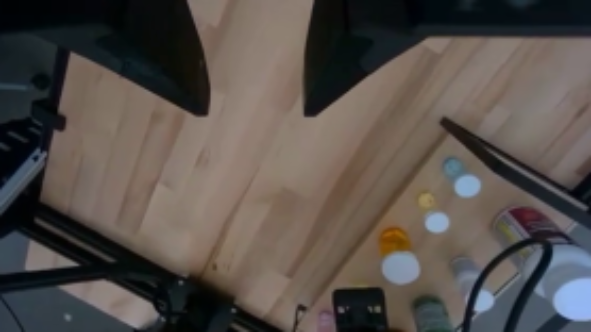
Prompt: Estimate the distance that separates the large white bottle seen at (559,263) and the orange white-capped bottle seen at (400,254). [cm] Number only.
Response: 15.3

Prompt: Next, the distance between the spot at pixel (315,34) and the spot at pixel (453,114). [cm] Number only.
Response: 42.0

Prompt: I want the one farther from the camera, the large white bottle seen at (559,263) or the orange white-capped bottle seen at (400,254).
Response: orange white-capped bottle

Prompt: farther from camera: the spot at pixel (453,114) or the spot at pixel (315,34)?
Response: spot at pixel (453,114)

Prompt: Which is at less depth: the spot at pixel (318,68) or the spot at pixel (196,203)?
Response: spot at pixel (318,68)

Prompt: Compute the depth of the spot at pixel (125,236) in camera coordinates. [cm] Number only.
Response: 61.0

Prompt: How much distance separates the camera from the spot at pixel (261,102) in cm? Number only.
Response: 47.8

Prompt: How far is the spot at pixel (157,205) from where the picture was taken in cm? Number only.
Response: 57.4

